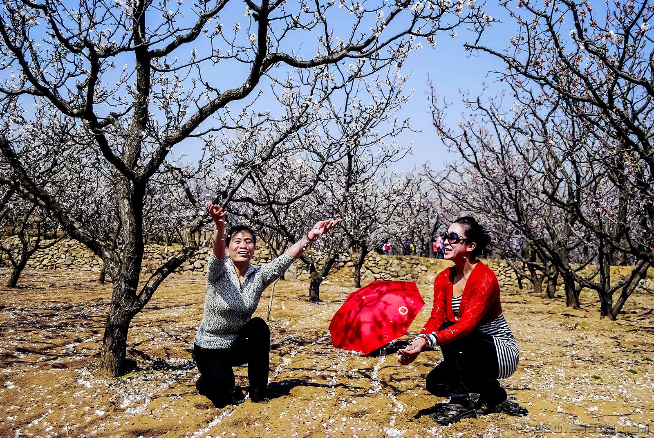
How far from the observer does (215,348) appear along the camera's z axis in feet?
12.3

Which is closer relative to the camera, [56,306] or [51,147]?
[51,147]

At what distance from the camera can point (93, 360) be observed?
4.77 m

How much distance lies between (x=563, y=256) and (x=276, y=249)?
380 inches

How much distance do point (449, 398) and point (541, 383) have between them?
1301 mm

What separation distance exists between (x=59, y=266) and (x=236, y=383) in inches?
697

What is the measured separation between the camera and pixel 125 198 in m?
4.52

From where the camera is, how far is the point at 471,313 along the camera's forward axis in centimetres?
317

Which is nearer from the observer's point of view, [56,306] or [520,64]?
[520,64]

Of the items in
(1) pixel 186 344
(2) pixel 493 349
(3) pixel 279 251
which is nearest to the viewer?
(2) pixel 493 349

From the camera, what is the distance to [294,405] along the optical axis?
12.3ft

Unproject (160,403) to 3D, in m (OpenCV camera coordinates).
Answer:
(-1.43, 1.59, 3.77)

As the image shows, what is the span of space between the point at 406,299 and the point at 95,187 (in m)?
12.4

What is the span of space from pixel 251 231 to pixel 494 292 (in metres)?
2.06

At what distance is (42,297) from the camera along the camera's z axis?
9758 mm

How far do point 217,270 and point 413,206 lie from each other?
20.2 meters

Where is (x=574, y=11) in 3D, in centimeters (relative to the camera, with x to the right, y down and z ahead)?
(247, -207, 436)

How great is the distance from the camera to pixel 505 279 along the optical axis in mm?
18312

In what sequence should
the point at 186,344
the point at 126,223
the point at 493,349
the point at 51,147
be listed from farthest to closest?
the point at 51,147 > the point at 186,344 > the point at 126,223 > the point at 493,349

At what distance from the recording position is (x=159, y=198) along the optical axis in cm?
1616

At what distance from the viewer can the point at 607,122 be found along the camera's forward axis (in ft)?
16.8

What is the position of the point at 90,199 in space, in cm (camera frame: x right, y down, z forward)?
(-803, -65, 1483)

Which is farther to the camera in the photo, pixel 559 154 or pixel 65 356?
pixel 559 154
